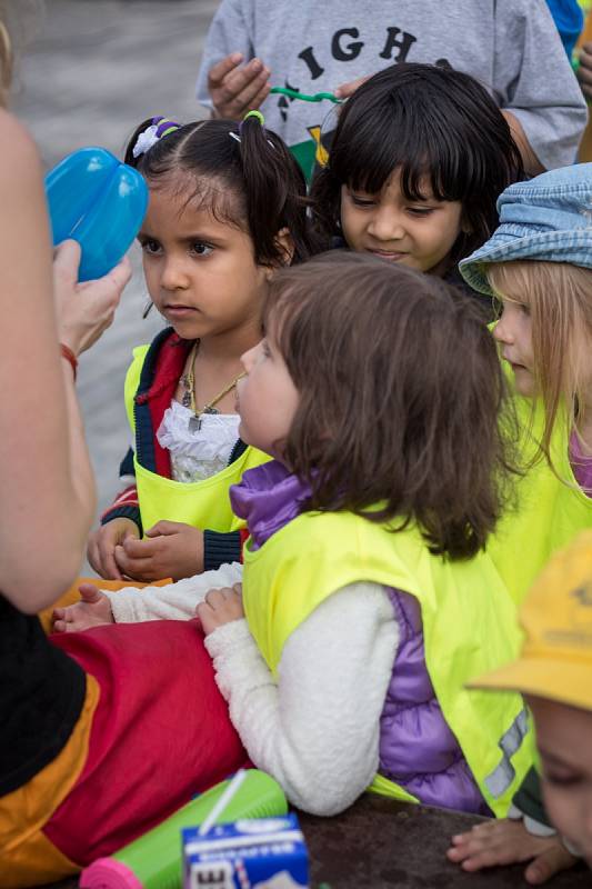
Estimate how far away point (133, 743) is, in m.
1.397
